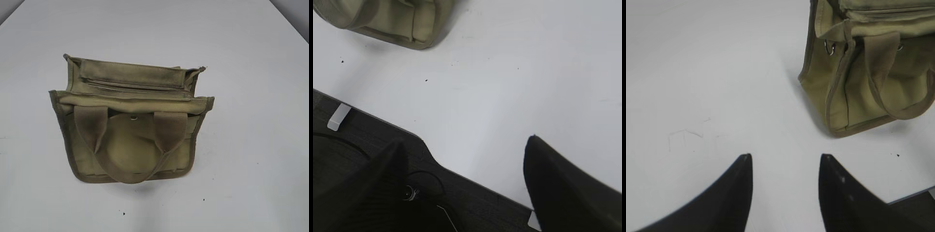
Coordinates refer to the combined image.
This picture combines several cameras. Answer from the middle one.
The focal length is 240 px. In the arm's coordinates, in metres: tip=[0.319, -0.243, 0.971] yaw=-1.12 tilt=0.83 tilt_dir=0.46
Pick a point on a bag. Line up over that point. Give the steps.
Bag: at (386, 24)
Spot straight below the gripper: (464, 202)
Error right in the picture ~ -0.117 m
Error up in the picture ~ 0.234 m
Picture right, in the arm's axes = (cos(yaw), sin(yaw)) = (cos(-1.12), sin(-1.12)) = (0.436, -0.900)
Picture up, in the arm's axes = (-sin(yaw), cos(yaw)) = (0.900, 0.436)
Move = error right * picture right + error up * picture up = -0.117 * (0.436, -0.900) + 0.234 * (0.900, 0.436) = (0.160, 0.207) m
New position = tip + move = (0.319, -0.243) + (0.160, 0.207) = (0.479, -0.036) m
Length of the move = sqrt(0.160**2 + 0.207**2) = 0.262 m
Lined up already (within 0.02 m)? 0.262 >= 0.02, so no
